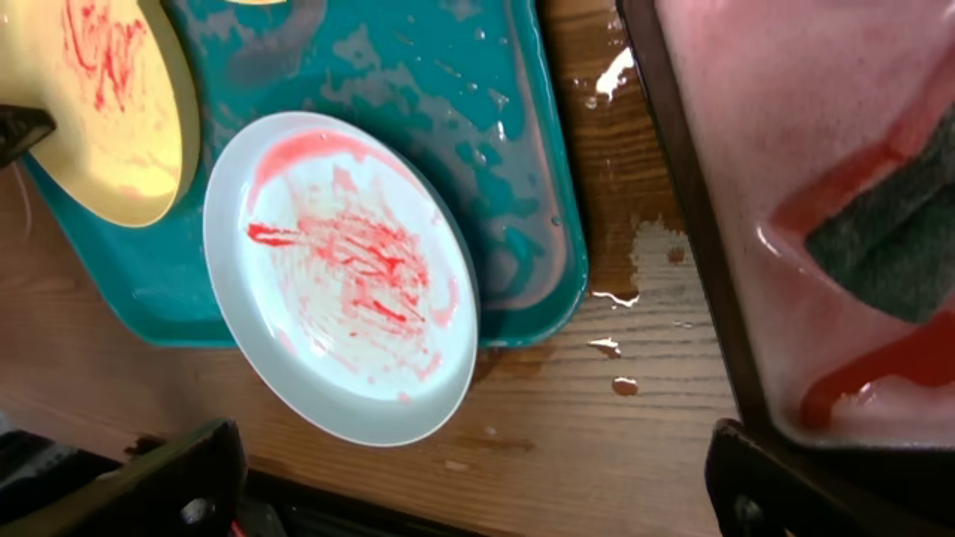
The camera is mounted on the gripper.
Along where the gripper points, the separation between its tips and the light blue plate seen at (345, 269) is 17 cm.
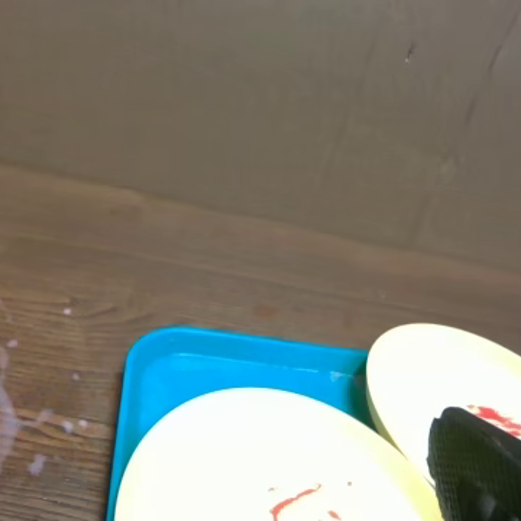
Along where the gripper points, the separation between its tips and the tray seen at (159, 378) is 19 cm.
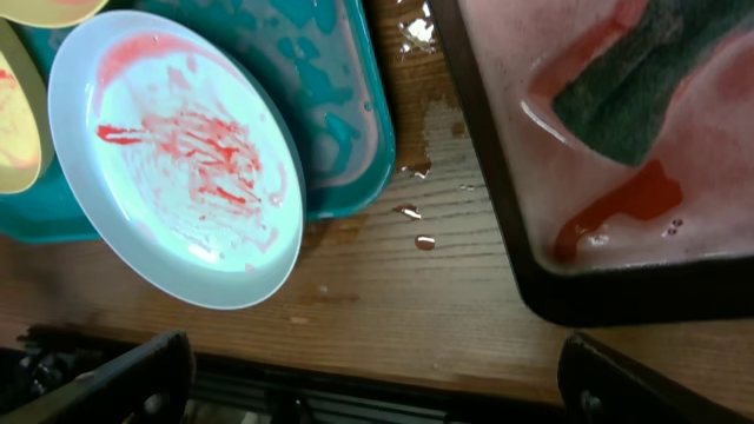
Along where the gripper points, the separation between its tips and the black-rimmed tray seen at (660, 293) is 8 cm.
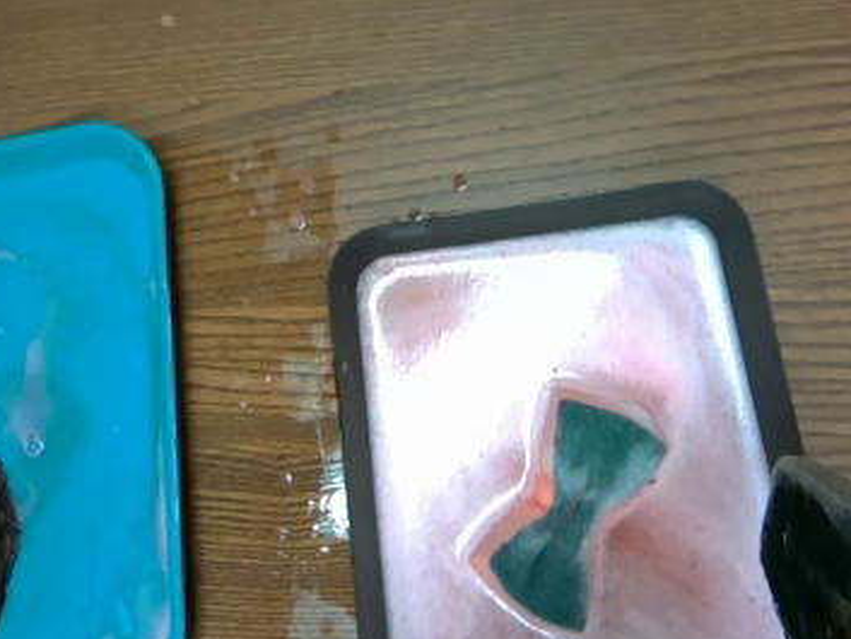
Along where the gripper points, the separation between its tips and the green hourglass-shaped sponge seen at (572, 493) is 19 cm.
